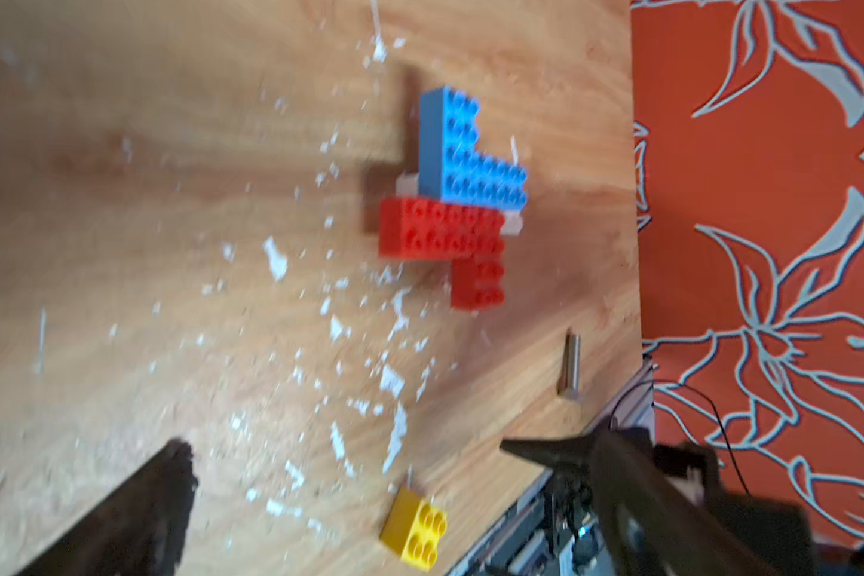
Say how far the yellow brick seen at (414, 529) is from the blue brick seen at (462, 175). Roughly is fine. Don't use digits.
Twenty centimetres.

Width of the yellow brick seen at (414, 529) please. Roughly is fine. Don't use digits.
Four centimetres.

